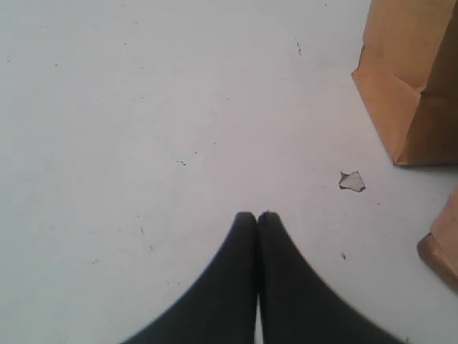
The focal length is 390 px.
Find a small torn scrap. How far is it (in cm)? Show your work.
Position in the image: (351, 180)
Opposite edges: (338, 181), (363, 181)
Size in the image = 363 - 338 = 25 px
True size: about 2.0 cm
Distance from the camera = focal length * true size / size in the image = 390 * 2.0 / 25 = 31.2 cm
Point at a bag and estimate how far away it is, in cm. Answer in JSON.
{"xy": [430, 60], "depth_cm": 25.0}
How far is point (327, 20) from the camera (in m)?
0.53
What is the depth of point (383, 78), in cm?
32.6
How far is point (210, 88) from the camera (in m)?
0.41
